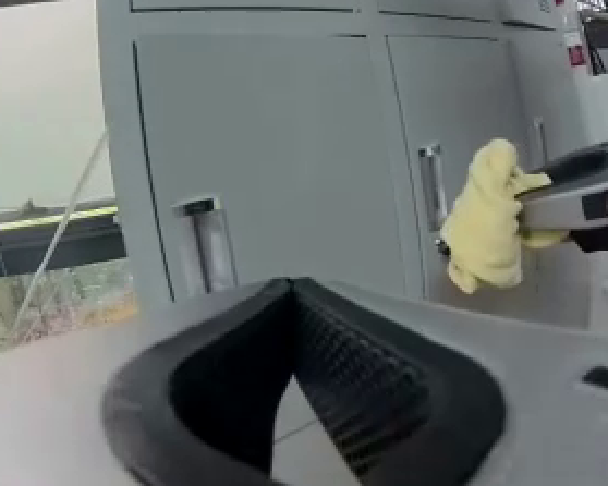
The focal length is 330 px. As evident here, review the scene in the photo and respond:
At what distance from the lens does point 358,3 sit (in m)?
0.315

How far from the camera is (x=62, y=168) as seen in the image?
971mm

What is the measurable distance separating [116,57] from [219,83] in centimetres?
9.7

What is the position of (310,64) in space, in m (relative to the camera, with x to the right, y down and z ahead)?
(0.009, -0.183, 0.305)

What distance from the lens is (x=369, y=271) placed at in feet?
1.275

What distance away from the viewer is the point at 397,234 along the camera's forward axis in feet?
1.312

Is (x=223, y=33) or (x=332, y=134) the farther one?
(x=332, y=134)

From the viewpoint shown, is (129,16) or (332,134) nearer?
(129,16)

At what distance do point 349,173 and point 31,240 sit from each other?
944mm

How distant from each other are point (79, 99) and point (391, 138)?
3.445ft

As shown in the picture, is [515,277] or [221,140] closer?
[515,277]

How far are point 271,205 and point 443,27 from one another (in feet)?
1.170

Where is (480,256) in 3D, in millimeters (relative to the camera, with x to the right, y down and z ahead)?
(122, 15, 225)

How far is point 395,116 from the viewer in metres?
0.367

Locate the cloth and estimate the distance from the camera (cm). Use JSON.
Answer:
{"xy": [482, 212], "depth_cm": 21.5}

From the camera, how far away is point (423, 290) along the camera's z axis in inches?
17.32

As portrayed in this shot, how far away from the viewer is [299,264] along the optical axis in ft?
1.131

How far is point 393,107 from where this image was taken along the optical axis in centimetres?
36.3
